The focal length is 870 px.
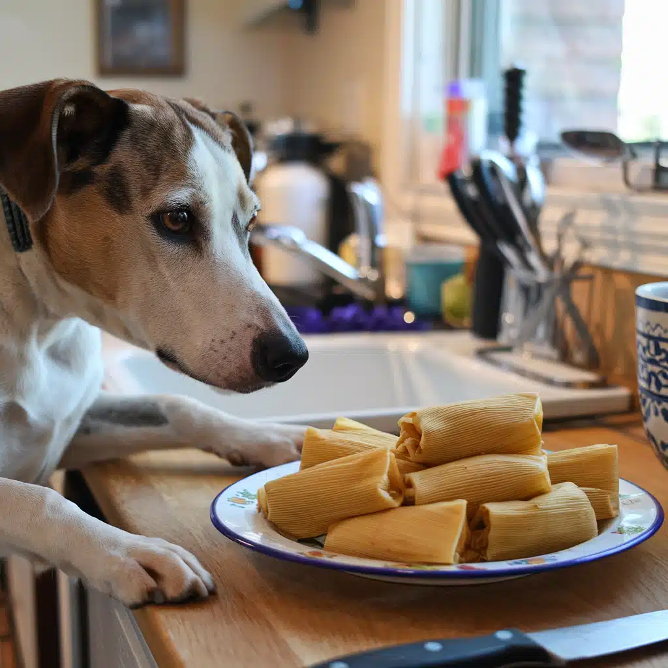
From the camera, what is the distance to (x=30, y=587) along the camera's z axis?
1.55 metres

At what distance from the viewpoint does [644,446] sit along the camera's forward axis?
3.55ft

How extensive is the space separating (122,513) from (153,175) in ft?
1.19

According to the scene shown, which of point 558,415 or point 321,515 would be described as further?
point 558,415

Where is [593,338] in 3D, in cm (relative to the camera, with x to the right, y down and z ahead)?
(43, 1, 143)

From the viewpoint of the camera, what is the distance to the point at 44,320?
1.01 meters

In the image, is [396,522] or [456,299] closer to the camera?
[396,522]

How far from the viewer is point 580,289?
1474 mm

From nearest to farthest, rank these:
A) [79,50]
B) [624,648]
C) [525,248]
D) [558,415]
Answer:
1. [624,648]
2. [558,415]
3. [525,248]
4. [79,50]

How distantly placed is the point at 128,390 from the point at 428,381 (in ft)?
1.75

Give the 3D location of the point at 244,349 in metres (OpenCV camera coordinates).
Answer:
(-0.09, 0.02, 0.90)

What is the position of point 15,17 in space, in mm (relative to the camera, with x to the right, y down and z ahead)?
(-1133, -1128, 3107)

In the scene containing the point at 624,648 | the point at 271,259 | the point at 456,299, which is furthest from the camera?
the point at 271,259

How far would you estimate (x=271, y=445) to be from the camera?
100cm

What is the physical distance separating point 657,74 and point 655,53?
0.04 meters

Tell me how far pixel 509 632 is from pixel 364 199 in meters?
1.38

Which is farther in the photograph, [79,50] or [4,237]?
[79,50]

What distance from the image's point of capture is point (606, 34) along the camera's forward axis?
177 centimetres

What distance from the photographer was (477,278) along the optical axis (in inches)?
64.2

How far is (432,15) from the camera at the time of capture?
213 centimetres

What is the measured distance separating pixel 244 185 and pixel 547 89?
47.5 inches

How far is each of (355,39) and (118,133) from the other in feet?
5.97

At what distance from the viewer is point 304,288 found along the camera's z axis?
2.18m
